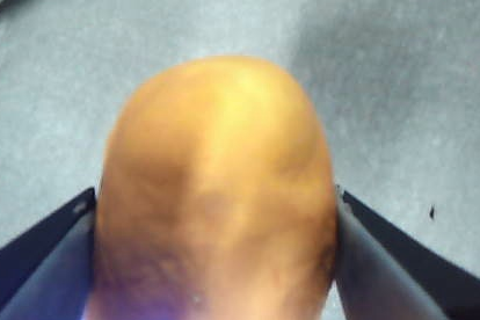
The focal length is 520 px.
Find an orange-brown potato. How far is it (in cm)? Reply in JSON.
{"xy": [217, 230], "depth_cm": 9.4}
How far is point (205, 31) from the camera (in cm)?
26.8
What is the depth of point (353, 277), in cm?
11.2
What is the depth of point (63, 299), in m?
0.105
